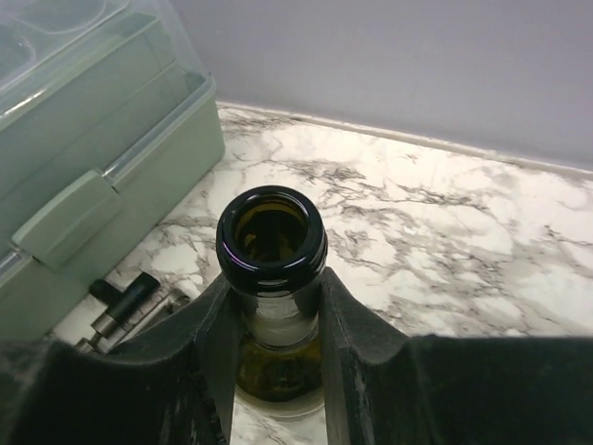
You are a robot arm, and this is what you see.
> Out of point <283, 379> and point <380, 144>, which one is the farther away?
point <380, 144>
> how much further back is point <359, 273> compared to point <13, 79>
I need it in cm.
10.0
> Let me know the depth of point <488, 77>. I need it in cm.
40.9
> is point <288, 324> more distant from the lens than point <60, 101>
Return a boolean.
false
> Taking depth into account, what's the distance between point <359, 273> and point <488, 77>? I need it in cm.
25.4
